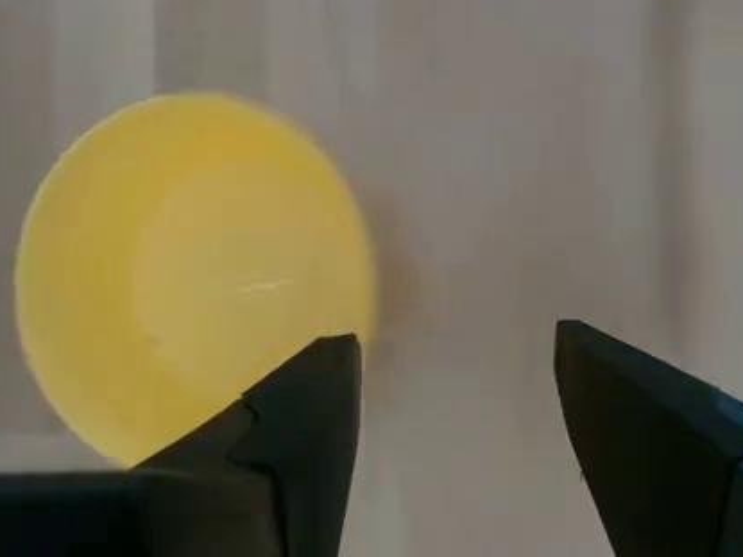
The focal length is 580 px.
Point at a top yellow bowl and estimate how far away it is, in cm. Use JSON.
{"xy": [192, 262], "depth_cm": 22.9}
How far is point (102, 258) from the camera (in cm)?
21.3
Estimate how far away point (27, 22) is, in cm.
24.8
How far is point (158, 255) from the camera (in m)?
0.229
